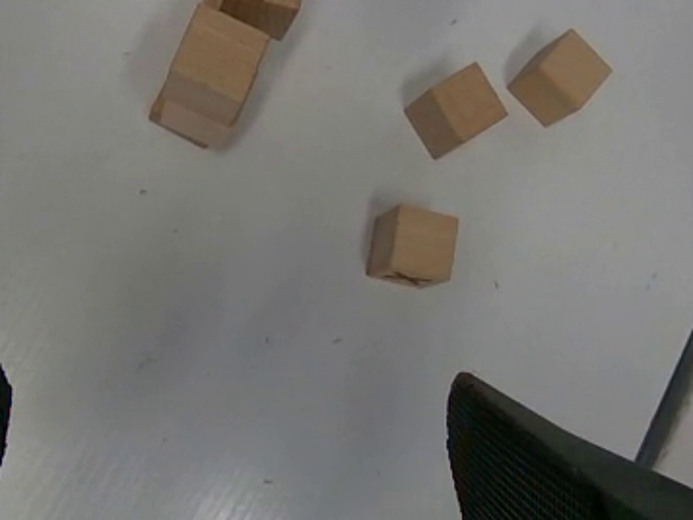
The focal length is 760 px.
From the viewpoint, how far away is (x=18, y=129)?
0.323m

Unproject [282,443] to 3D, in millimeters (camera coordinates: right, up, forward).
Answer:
(-29, -83, 341)

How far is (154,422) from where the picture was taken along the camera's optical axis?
324 mm

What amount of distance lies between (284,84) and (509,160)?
0.402 feet

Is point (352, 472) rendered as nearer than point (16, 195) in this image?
No

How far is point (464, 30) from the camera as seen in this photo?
0.406 m

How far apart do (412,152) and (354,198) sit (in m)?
0.040

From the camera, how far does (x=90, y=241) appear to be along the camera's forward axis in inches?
12.83

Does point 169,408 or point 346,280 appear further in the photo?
point 346,280

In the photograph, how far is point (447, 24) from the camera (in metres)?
0.403

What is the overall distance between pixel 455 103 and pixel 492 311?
0.103 meters

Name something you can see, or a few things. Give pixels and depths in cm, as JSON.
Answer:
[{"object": "tower", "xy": [218, 68], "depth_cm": 28.0}]

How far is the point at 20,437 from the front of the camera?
0.304m

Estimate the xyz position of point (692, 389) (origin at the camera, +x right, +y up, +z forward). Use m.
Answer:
(0.180, -0.068, 0.418)

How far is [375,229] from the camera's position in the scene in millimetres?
368

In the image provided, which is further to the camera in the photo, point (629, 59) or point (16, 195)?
point (629, 59)

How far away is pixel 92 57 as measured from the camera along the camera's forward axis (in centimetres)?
33.8

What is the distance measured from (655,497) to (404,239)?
0.845ft
